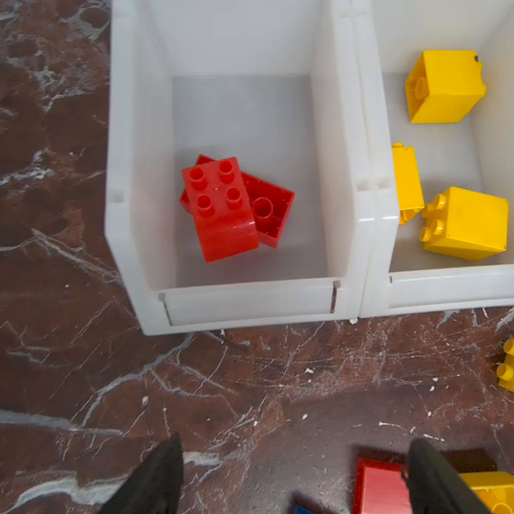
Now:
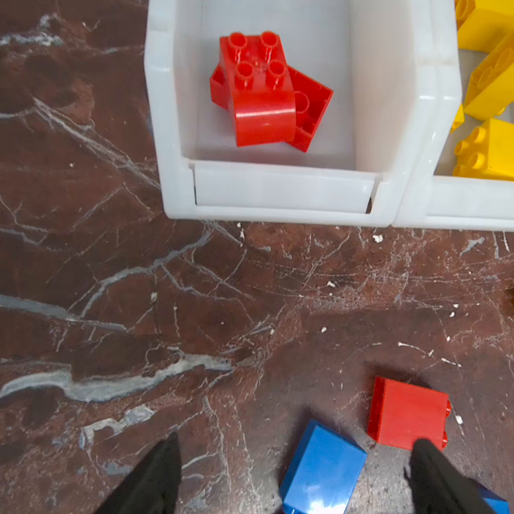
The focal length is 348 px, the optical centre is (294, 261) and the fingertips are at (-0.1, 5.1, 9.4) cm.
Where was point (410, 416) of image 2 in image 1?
[389, 502]
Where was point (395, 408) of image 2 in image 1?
[374, 494]
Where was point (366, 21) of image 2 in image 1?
[322, 121]
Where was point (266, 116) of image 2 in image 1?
[229, 234]
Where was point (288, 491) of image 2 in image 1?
out of view
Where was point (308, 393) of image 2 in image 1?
[293, 480]
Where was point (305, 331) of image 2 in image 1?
[287, 419]
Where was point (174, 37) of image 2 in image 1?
[131, 202]
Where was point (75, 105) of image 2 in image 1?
[67, 229]
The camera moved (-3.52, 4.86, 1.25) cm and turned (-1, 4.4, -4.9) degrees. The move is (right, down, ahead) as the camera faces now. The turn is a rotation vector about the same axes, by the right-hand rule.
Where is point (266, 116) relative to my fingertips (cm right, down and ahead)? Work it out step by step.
Same point in image 1: (229, 234)
Lens distortion: small
With the camera's turn undone = (229, 234) rotated by (1, -4.4, 4.9) degrees = (204, 221)
Disparity in y = 221 - 116 = 105 px
Pixels from centre = 221 - 261 = -40 px
Depth = (focal length * move down - pixels from centre * move ahead) / disparity = (348 * 4.86 - (-40) * 1.25) / 105 = (1691.28 - (-50)) / 105 = 1741.28 / 105 = 16.6 cm
Right of the camera ≈ -1.3 cm
Down from the camera ≈ -6.5 cm
From the fingertips = (right, down, depth) - fingertips = (-1.3, -6.5, 16.6) - (-0.1, 5.1, 9.4) = (-1.2, -11.6, 7.2) cm
If I closed now, would that point be between the fingertips? no
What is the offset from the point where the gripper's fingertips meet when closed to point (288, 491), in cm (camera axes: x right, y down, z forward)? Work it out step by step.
Same point in image 1: out of view, so can't triangulate
Depth by eye ≈ 17.5 cm
Right of the camera ≈ -0.3 cm
Down from the camera ≈ 10.8 cm
From the fingertips = (right, down, depth) - fingertips = (-0.3, 10.8, 17.5) - (-0.1, 5.1, 9.4) = (-0.2, 5.7, 8.1) cm
If I closed now, would that point be between the fingertips? no
